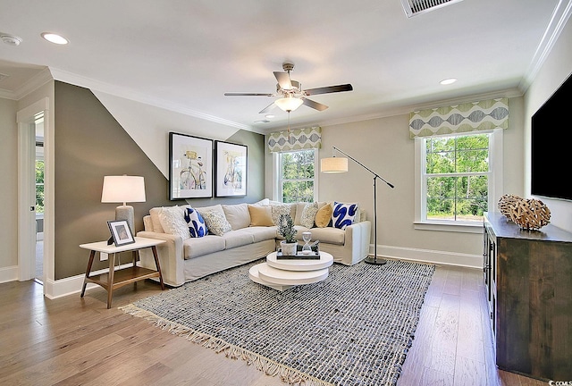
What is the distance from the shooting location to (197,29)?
7.55 ft

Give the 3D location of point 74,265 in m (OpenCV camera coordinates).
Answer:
(-2.46, 0.85, 3.29)

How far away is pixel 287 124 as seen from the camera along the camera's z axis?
5.75 metres

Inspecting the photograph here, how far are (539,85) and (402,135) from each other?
188 cm

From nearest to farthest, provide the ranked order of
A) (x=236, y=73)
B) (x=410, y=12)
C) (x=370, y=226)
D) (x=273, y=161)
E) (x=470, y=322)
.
1. (x=410, y=12)
2. (x=470, y=322)
3. (x=236, y=73)
4. (x=370, y=226)
5. (x=273, y=161)

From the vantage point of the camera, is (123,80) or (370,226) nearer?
(123,80)

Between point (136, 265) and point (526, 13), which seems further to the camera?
point (136, 265)

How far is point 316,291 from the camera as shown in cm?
316

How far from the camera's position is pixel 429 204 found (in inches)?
178

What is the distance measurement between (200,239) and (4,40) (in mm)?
2661

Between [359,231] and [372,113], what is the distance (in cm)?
206

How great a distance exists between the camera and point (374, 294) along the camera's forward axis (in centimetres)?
307

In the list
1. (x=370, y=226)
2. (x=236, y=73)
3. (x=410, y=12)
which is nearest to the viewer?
(x=410, y=12)

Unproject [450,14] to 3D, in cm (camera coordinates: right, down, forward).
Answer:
(122, -133, 210)

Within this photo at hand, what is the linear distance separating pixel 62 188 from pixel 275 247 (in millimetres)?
3085

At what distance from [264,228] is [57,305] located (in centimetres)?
284

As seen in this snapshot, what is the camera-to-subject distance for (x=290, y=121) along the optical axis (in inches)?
216

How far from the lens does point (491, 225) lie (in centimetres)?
237

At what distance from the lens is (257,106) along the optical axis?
14.5 ft

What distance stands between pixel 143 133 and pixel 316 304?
3.26 m

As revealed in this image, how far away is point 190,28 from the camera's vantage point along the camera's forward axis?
228cm

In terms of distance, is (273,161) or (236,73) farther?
(273,161)

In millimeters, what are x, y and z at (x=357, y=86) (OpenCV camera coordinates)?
(907, -1363, 3598)
